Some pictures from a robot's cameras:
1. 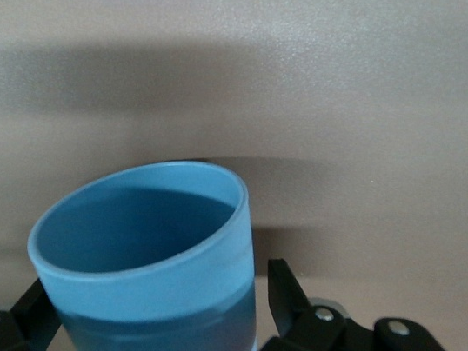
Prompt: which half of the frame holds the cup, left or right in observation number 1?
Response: Left

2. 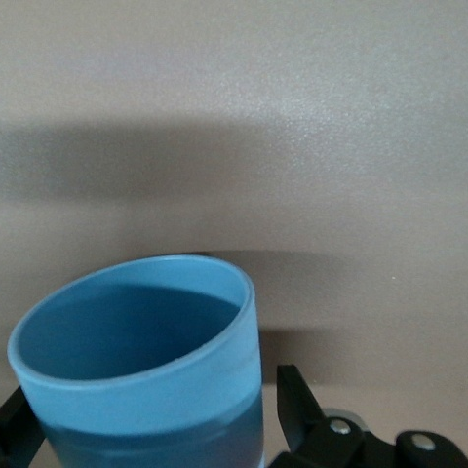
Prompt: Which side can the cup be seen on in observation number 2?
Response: Left

